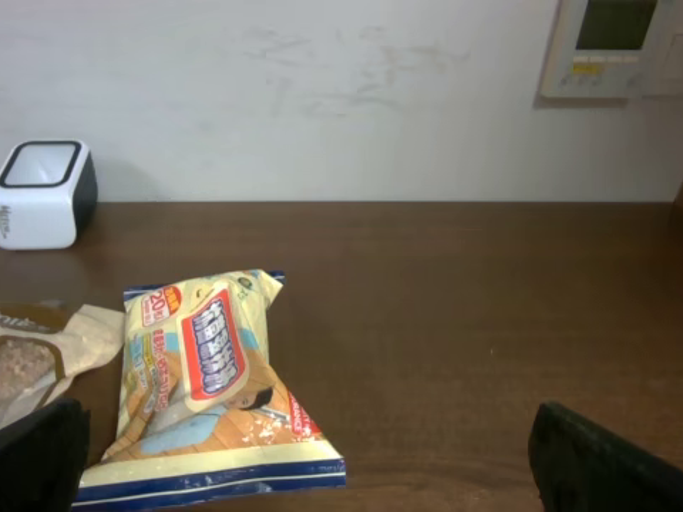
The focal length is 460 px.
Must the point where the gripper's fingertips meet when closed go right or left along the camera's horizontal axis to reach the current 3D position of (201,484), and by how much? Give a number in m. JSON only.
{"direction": "left", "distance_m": 0.061}

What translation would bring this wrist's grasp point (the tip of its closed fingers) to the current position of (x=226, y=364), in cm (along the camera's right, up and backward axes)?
(-6.5, -3.4, -19.1)

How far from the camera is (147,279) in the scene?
445mm

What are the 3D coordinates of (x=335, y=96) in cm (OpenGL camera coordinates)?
(-0.9, 20.2, -58.2)

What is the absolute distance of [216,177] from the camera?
61.4cm

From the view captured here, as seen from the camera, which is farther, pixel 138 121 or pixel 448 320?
pixel 138 121

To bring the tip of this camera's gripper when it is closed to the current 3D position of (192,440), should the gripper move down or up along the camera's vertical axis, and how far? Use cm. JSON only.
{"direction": "down", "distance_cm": 5.9}

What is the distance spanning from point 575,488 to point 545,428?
12 mm

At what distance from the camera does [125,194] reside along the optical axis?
610 mm

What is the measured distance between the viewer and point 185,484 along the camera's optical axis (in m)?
0.220

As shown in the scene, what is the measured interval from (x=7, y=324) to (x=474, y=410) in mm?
338

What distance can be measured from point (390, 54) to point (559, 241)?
30.6 cm

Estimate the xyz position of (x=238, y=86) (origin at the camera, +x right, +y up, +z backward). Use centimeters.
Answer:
(-12.7, 21.0, -55.9)

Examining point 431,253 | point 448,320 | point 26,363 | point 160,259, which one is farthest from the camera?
point 431,253

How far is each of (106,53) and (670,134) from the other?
748 mm

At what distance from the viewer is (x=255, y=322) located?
315 millimetres

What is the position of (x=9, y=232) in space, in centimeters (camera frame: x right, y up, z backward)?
(-35.4, 2.5, -46.4)

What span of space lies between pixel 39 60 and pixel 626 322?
0.684 metres

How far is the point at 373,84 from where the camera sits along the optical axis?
58.1 centimetres

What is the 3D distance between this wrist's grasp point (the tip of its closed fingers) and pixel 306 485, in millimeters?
159

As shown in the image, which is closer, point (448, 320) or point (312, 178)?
point (448, 320)

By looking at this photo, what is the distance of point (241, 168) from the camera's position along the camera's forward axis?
0.613 metres

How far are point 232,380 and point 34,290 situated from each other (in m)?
0.269

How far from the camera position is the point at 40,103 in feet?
1.764

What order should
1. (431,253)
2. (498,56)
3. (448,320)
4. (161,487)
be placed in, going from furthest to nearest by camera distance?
(498,56) > (431,253) > (448,320) > (161,487)

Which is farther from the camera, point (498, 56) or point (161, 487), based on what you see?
point (498, 56)

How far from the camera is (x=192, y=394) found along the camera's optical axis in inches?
10.80
